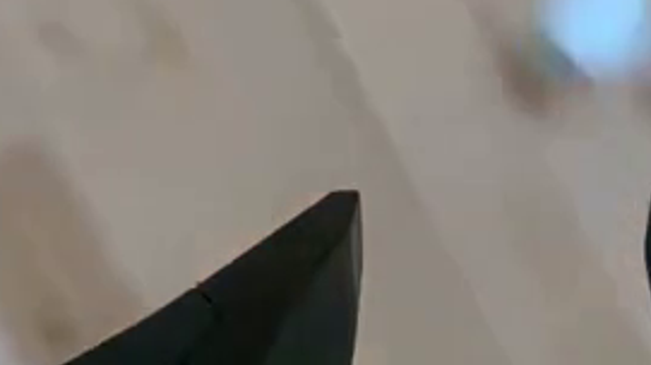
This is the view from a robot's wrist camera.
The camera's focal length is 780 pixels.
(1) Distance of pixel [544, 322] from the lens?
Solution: 254 mm.
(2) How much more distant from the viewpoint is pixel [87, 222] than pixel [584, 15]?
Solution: 76 mm.
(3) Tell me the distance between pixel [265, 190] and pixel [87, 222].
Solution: 58 mm.
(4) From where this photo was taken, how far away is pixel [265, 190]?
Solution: 262 mm.
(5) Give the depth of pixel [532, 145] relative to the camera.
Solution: 252 mm.
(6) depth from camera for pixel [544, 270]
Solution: 253 mm.
